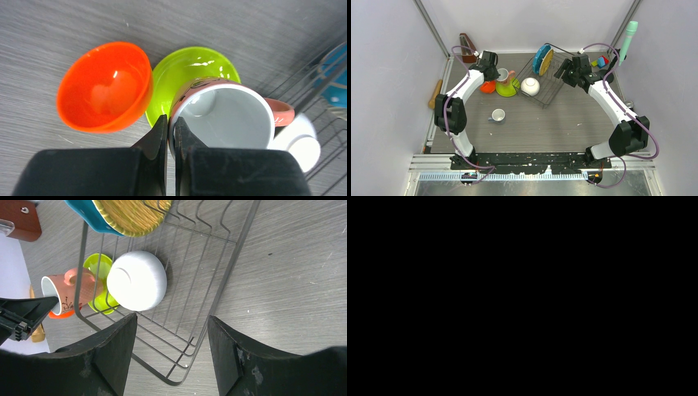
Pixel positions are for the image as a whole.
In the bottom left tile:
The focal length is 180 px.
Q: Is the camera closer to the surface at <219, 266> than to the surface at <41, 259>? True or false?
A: true
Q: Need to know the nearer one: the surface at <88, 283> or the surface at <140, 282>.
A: the surface at <140, 282>
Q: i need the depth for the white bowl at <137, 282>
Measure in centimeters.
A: about 29.4 cm
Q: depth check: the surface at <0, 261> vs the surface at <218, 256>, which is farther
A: the surface at <0, 261>
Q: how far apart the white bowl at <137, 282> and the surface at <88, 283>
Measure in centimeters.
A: about 13.8 cm
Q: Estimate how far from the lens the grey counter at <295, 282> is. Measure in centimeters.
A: about 25.3 cm
